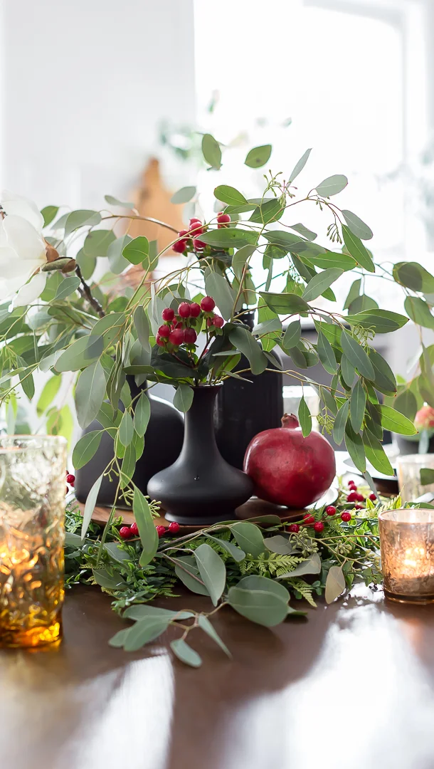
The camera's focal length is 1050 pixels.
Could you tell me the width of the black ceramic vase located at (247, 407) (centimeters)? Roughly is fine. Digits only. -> 7
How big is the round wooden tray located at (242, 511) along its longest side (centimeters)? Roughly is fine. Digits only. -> 24
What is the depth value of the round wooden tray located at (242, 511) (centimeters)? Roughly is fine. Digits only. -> 100
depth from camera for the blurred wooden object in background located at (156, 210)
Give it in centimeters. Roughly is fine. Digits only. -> 320
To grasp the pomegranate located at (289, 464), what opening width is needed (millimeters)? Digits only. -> 84
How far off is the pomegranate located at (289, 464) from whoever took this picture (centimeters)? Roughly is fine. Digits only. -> 97
